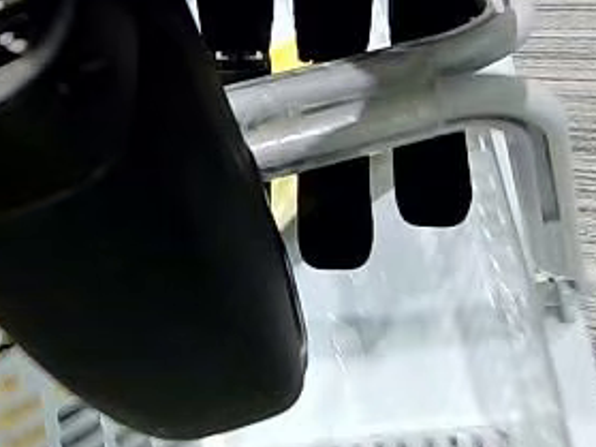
How far away from the viewer does point [52, 366] sit? Use mm. Roughly is fine. Format: JSON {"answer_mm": 85}
How far is point [184, 13] from me, looking through this camera? Use mm. Roughly is fine. Format: JSON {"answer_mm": 66}
Verify: point [443, 118] has smaller depth from the camera than point [146, 264]. Format: JSON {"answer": false}
Report the depth value at point [507, 35]. Use mm. Roughly is fine. Format: JSON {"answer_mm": 98}
How far back from the lens is point [122, 317]? Use mm. Roughly is fine. Format: JSON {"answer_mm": 75}
Please compute the straight-line distance between point [146, 264] and point [507, 35]. Use mm. Roughly is fine. Format: JSON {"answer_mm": 66}
